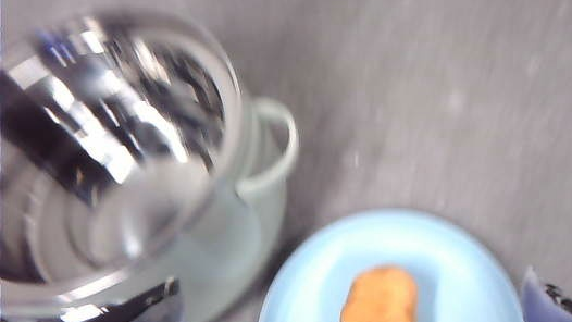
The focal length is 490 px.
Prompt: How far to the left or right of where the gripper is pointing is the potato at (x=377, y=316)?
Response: Right by 15 mm

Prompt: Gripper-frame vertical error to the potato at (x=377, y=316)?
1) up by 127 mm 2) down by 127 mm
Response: 2

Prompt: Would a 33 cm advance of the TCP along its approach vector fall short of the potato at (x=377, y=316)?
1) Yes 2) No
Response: 2

